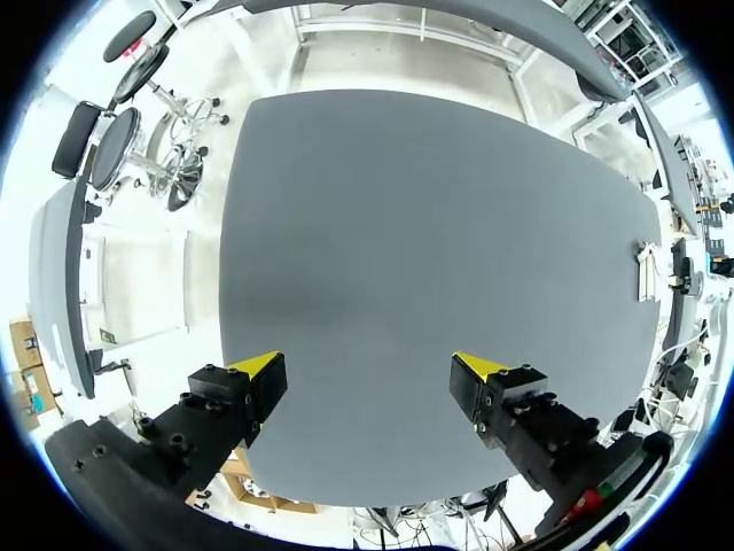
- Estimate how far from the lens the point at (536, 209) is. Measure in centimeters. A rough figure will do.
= 30
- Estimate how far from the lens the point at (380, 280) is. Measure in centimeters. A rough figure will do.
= 29
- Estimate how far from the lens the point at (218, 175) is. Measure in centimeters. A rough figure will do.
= 105
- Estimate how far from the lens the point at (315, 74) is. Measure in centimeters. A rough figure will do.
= 104
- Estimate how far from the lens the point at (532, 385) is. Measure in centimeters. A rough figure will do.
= 7
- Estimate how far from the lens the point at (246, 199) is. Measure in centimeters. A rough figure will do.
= 28
